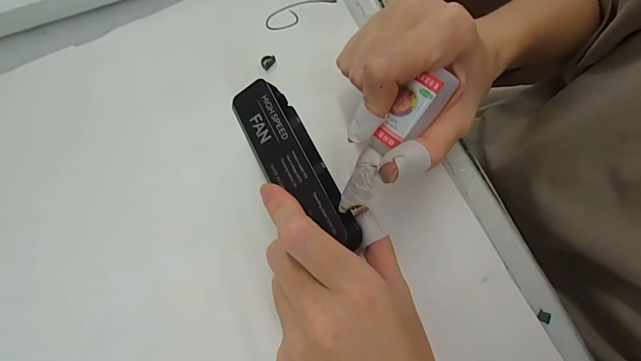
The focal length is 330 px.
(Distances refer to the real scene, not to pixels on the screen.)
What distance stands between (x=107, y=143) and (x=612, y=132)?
32.8 cm

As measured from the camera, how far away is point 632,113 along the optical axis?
7.41 inches

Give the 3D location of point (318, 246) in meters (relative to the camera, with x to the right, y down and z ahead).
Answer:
(-0.001, 0.027, 0.137)

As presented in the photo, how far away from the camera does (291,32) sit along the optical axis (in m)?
0.243

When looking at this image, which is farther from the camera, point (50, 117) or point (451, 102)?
point (50, 117)

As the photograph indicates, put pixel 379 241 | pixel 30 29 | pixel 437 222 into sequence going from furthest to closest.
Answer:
pixel 30 29 > pixel 437 222 > pixel 379 241

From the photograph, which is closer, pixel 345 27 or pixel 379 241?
pixel 379 241

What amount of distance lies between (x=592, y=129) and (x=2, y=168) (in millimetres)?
385

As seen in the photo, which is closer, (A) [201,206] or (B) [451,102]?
(B) [451,102]

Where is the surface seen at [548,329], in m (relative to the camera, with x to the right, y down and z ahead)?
(0.129, 0.084, 0.188)

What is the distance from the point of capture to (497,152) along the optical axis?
0.307m

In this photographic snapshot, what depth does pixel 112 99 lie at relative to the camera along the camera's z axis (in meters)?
0.244

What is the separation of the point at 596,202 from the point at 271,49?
0.757 ft

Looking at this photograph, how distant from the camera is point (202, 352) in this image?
19.6 cm

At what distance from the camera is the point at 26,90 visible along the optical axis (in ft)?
0.783

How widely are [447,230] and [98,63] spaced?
275 millimetres

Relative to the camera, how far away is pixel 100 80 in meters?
0.246

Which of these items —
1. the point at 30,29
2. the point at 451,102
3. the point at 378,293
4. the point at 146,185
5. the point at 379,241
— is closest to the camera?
the point at 378,293

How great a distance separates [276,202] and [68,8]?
0.238 meters

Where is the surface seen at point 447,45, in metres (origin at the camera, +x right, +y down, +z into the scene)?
(0.054, -0.058, 0.142)

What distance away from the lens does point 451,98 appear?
161 millimetres

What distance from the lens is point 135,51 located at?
249 millimetres

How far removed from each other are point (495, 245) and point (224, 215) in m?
0.173
